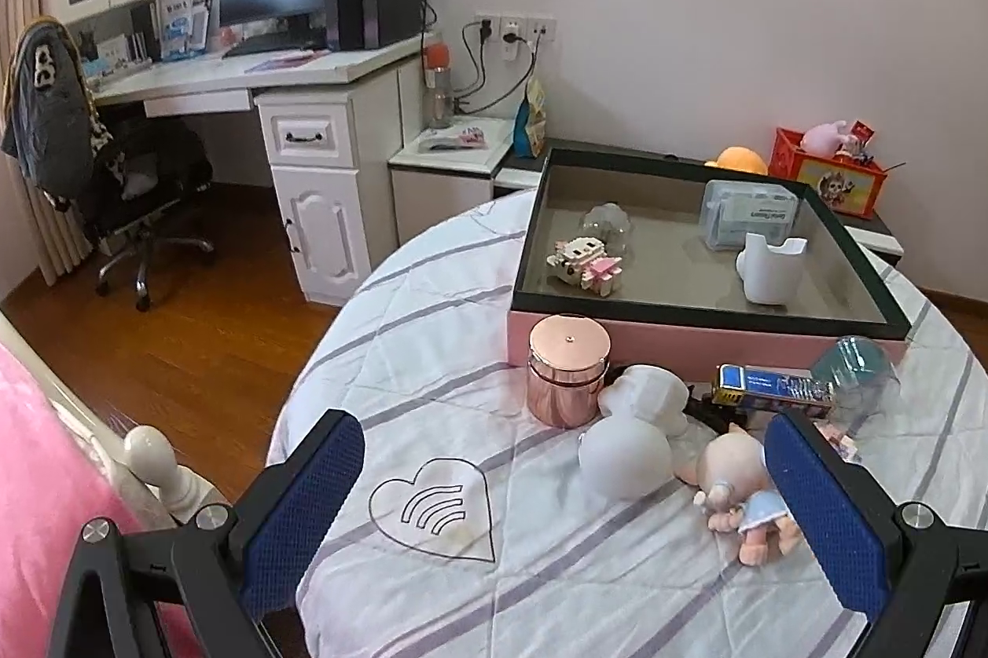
Which 3D move takes the rose-gold tin at [569, 350] to the dark-rimmed box at [678, 311], stated as camera left/right, up/down and forward/back distances? Answer in metres. Use signs: + is right and up and forward. Return JSON. Answer: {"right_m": 0.065, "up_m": 0.019, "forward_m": 0.022}
With the dark-rimmed box at [678, 311] as the reference, is the white rounded figurine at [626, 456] down or up on screen? Return JSON. Answer: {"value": "down"}
So the gripper opens to 0.08m. Is the rose-gold tin at [569, 350] narrow enough for it? Return JSON. Answer: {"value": true}
